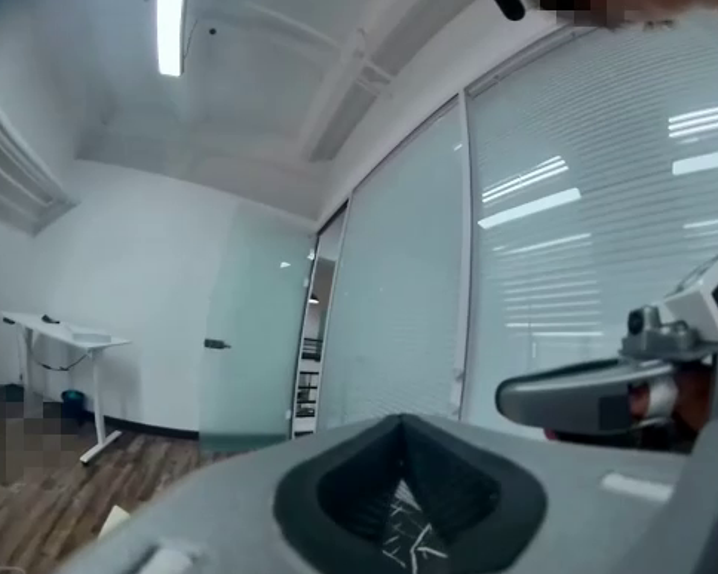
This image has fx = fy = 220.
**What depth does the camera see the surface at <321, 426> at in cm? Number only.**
129

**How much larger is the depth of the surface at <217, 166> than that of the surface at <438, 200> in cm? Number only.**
140

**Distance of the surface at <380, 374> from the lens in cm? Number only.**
87

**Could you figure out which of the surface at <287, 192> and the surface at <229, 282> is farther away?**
surface at <287, 192>

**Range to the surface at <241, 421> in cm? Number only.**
184

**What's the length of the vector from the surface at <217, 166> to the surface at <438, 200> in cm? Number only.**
255

